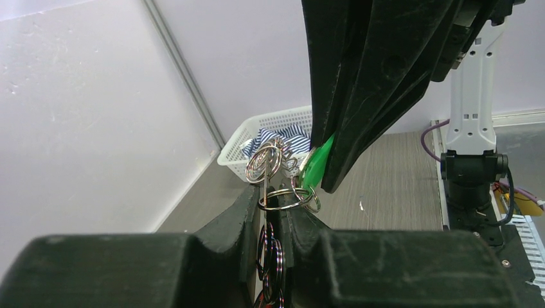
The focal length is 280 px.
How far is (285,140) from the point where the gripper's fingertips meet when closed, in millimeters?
713

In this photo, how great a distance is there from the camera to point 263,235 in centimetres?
10.7

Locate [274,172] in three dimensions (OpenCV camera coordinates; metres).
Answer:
(0.001, 0.008, 0.136)

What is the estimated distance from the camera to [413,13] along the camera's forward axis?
0.083 metres

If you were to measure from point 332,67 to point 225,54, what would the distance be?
2.683 ft

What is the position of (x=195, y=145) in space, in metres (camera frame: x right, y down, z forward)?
(-0.273, -0.037, 0.984)

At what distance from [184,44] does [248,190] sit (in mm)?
892

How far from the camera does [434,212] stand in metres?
0.535

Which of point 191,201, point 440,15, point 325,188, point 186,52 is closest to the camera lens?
point 440,15

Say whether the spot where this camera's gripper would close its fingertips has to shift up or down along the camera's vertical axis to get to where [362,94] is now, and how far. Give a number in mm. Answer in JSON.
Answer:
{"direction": "up", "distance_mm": 42}

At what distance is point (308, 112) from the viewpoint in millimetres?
864

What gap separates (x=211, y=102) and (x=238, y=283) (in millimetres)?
981

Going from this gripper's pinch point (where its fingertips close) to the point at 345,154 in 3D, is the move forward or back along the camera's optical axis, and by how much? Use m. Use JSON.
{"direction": "back", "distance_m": 0.019}

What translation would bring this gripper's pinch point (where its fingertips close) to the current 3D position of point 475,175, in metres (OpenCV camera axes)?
(0.326, 0.014, 0.288)

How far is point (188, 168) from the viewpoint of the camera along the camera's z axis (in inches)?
37.36

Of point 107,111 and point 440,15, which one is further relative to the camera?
point 107,111

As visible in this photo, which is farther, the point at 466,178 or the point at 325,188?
the point at 466,178

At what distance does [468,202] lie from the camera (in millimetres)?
489

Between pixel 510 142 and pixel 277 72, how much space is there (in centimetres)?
60.6

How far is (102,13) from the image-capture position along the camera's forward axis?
708 millimetres

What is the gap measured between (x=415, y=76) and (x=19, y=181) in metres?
0.715

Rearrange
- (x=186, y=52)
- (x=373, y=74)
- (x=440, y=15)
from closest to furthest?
(x=440, y=15) → (x=373, y=74) → (x=186, y=52)

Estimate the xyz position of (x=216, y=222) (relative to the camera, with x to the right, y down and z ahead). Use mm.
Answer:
(-18, 22, 91)

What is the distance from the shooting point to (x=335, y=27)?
0.102 m

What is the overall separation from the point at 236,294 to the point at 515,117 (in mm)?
853

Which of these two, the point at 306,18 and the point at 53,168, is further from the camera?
the point at 53,168

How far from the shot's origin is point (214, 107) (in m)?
1.006
